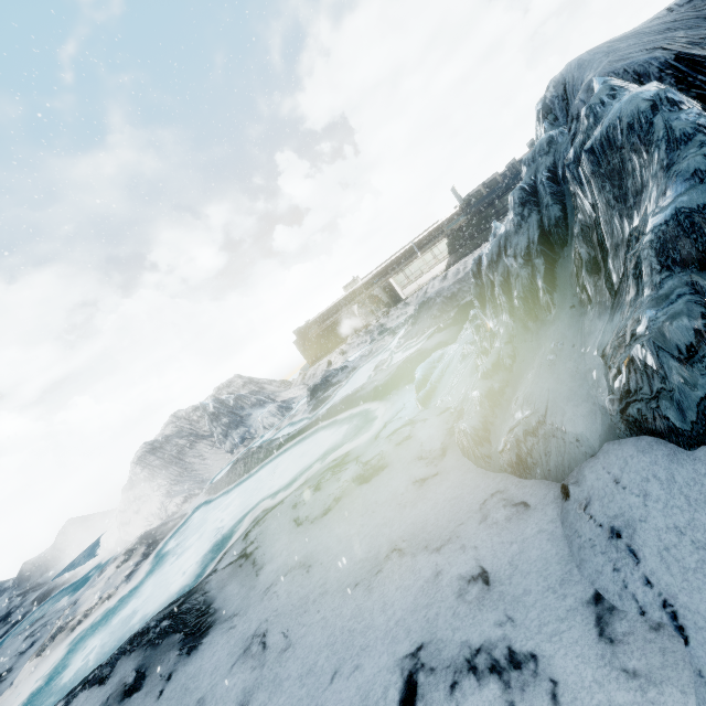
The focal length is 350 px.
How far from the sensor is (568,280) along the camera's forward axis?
5770 mm

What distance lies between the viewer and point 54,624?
17938 mm

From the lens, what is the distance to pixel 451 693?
3.59 metres

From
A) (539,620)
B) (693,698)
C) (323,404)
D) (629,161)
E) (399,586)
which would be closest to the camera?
(693,698)

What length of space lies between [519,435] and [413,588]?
112 inches

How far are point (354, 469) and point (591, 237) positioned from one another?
303 inches

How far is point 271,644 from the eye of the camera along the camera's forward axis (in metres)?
6.06

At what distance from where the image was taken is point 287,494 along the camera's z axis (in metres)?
12.9

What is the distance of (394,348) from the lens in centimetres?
2398

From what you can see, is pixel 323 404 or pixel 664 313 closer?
pixel 664 313

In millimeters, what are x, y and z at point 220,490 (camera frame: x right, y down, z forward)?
(-7731, 7988, 20531)

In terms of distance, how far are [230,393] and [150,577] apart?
23659mm

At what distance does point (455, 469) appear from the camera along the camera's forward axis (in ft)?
23.8

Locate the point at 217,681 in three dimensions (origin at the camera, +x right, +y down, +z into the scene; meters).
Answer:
(-2.34, 5.69, 6.12)

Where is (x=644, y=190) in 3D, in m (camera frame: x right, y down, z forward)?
(3.28, -1.83, 3.97)

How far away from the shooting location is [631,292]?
4070 millimetres

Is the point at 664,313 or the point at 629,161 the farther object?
the point at 629,161

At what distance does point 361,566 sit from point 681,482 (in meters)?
5.05

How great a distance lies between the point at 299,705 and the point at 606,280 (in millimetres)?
7107

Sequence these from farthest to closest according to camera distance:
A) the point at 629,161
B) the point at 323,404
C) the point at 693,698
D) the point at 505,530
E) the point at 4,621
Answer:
the point at 4,621, the point at 323,404, the point at 505,530, the point at 629,161, the point at 693,698

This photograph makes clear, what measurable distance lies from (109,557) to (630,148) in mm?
34094

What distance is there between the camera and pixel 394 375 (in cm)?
1588

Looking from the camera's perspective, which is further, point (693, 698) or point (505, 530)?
point (505, 530)
